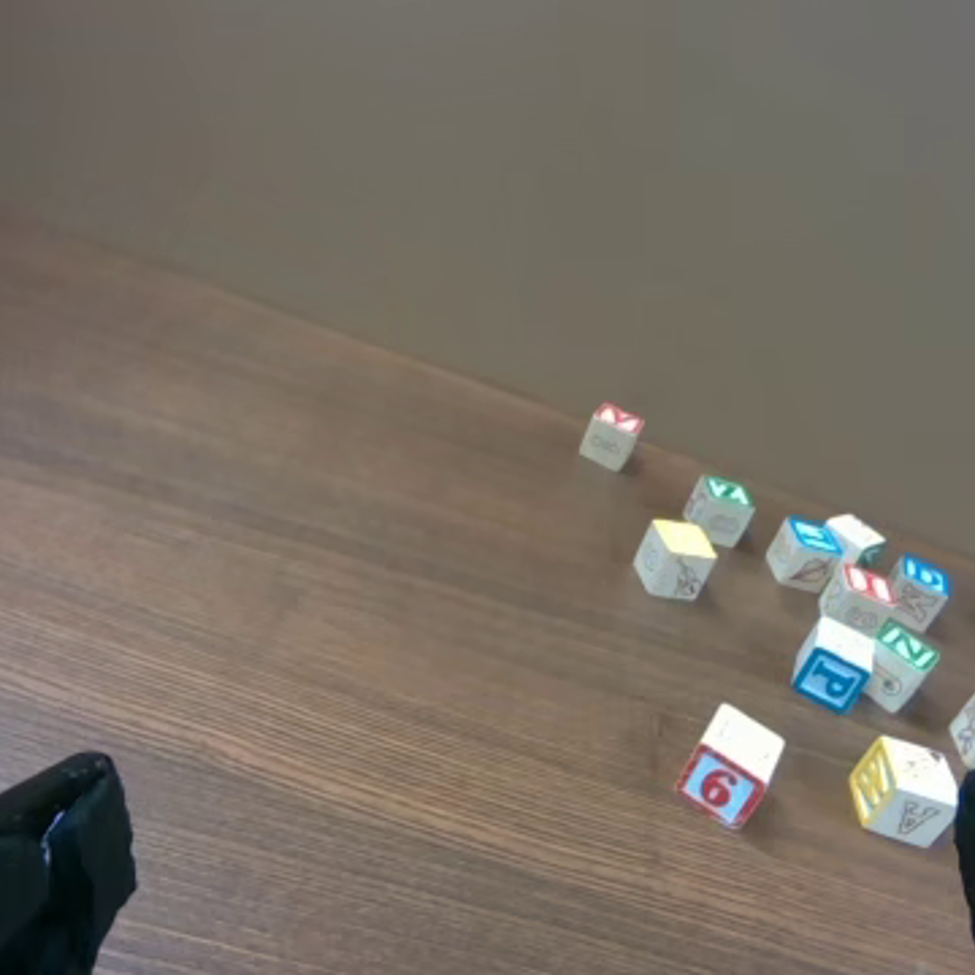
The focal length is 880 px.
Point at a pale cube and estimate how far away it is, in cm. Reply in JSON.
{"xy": [903, 789], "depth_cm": 35.6}
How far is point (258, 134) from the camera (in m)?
0.569
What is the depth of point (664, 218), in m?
0.570
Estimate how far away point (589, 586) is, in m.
0.453
